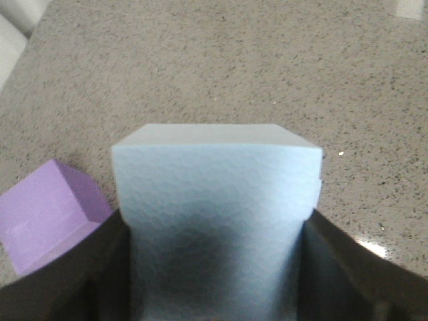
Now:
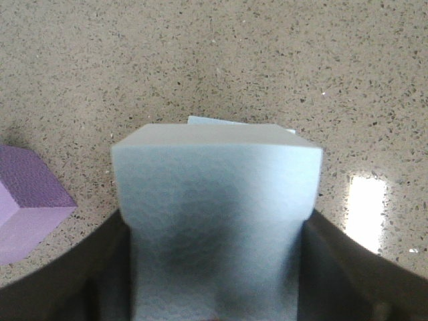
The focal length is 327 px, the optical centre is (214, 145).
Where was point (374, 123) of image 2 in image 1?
[383, 182]
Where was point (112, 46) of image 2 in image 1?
[167, 97]
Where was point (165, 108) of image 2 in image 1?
hidden
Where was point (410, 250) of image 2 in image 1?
hidden
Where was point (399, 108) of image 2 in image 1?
[404, 173]
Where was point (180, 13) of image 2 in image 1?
[226, 76]
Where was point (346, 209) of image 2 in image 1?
hidden
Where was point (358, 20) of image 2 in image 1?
[372, 98]
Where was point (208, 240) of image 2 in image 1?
moved
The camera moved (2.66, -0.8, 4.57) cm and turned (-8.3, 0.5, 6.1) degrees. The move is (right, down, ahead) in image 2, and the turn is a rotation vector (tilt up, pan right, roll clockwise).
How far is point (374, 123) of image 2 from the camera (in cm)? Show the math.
In image 1: (383, 182)
Lens distortion: small
With the camera's turn undone = (383, 182) rotated by (8.3, -0.5, -6.1) degrees = (380, 117)
Parallax in x = 380 - 374 = 6 px, too small to triangulate
Depth ≈ 22.6 cm
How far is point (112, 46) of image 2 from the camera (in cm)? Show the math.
In image 1: (167, 97)
Lens distortion: small
With the camera's turn undone = (167, 97) rotated by (8.3, -0.5, -6.1) degrees = (155, 53)
Parallax in x = 155 - 112 = 43 px
Pixels from centre = 155 - 214 = -59 px
Depth = (focal length * move right - pixels from centre * move ahead) / parallax = (327 * 2.66 - (-59) * 4.57) / 43 = (869.82 - (-269.63)) / 43 = 1139.45 / 43 = 26.5 cm
